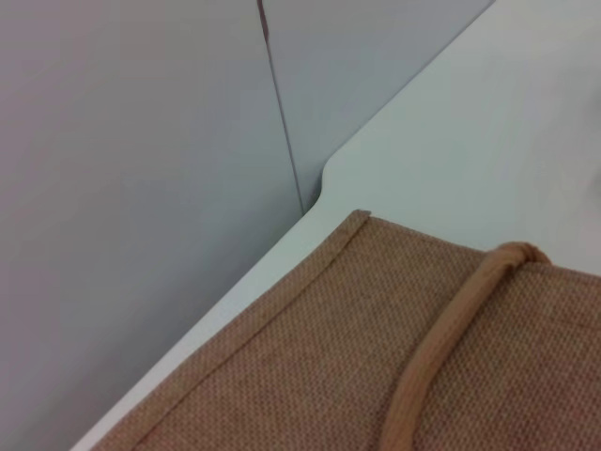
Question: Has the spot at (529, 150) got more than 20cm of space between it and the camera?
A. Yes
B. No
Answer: A

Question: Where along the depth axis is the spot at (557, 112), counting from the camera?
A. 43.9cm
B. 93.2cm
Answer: A

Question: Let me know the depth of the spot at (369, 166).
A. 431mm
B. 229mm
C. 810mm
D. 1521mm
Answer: A

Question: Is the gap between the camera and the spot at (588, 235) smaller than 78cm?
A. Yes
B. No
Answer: A

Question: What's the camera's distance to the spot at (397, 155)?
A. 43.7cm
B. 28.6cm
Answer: A

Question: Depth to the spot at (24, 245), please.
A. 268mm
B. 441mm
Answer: A

